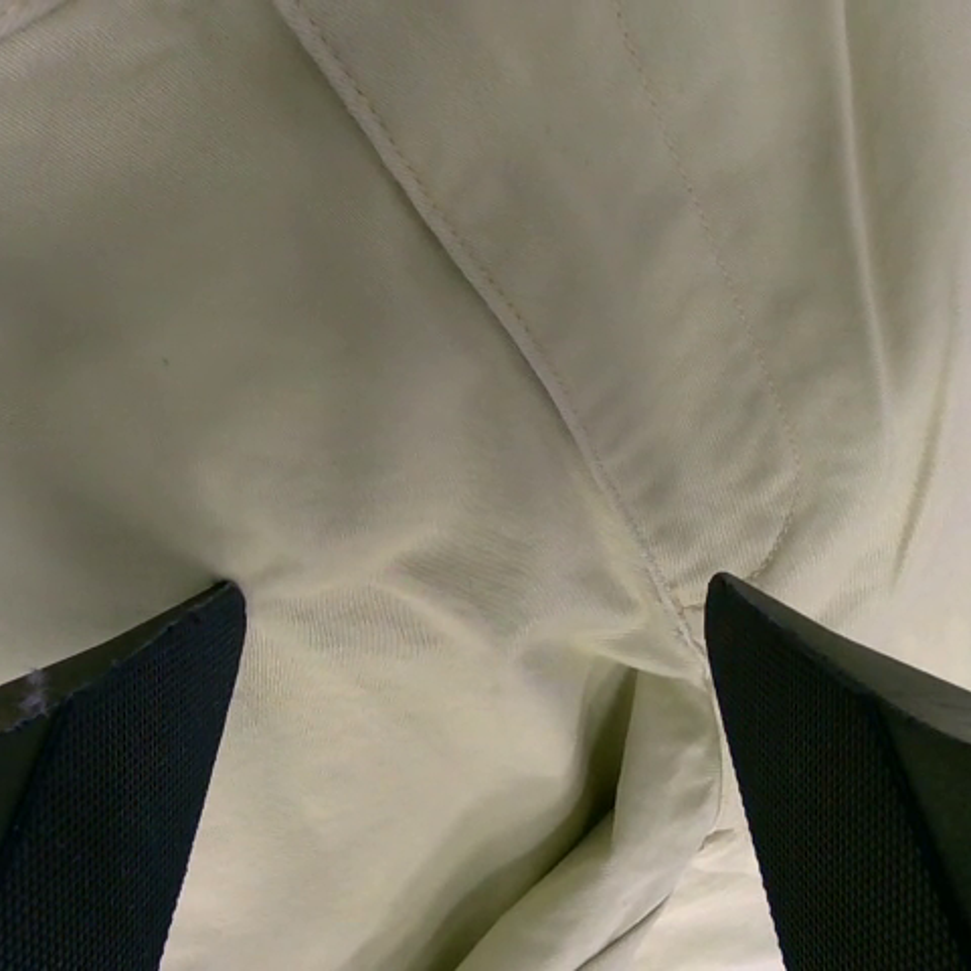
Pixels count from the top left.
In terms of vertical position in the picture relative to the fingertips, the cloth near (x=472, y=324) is further up.
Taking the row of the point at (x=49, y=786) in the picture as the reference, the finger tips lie above it.
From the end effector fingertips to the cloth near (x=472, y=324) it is 0.049 m.
